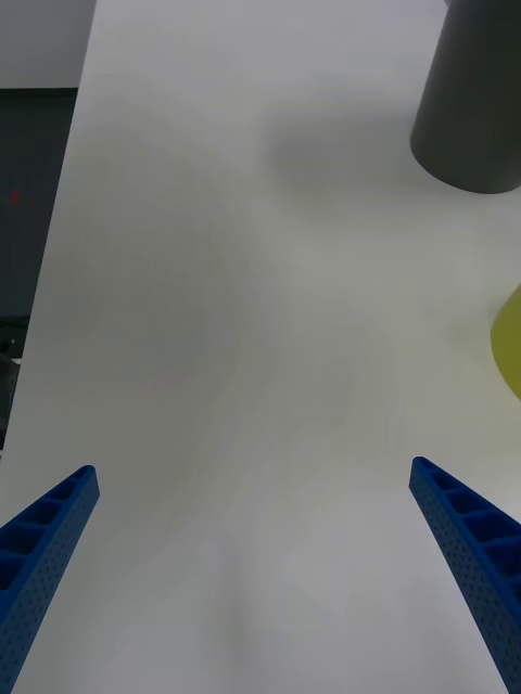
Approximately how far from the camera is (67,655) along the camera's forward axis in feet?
0.835

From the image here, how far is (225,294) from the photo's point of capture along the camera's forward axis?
1.317 feet

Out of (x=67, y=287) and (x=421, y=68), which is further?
(x=421, y=68)

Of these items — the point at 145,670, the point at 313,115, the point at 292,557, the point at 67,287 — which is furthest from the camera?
the point at 313,115

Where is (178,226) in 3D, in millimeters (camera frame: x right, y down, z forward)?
(-79, -127, 437)

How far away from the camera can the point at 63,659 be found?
253 millimetres

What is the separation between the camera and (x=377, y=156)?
531mm

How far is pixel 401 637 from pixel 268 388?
7.82 inches

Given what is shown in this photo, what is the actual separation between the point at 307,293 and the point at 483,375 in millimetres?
180

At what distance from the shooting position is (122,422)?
1.086ft

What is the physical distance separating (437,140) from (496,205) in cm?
10.6

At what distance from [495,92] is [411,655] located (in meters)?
0.493

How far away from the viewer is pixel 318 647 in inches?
10.82

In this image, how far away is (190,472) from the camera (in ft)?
1.043

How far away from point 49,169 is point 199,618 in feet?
5.564

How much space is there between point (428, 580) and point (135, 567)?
0.206 m

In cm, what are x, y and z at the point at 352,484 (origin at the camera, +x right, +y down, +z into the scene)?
(7.4, 10.3, 32.8)

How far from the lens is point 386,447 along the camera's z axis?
34.6cm

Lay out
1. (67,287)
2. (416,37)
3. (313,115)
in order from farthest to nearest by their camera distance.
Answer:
1. (416,37)
2. (313,115)
3. (67,287)

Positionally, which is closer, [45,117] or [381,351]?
[381,351]

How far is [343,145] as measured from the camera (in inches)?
21.00

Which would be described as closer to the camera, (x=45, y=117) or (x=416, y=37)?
(x=416, y=37)

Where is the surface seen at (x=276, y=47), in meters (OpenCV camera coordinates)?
(0.030, -0.452, 0.627)
